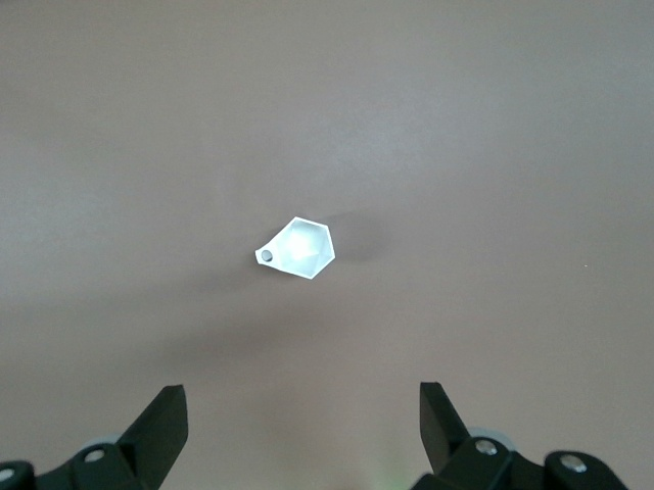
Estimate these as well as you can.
- Depth reading at pixel [223, 145]?
- 61.2 centimetres
- i need the depth for pixel [342, 448]
- 68.5 centimetres
- Measure the straight-line distance from pixel [342, 448] to pixel [249, 159].
- 51.4 centimetres
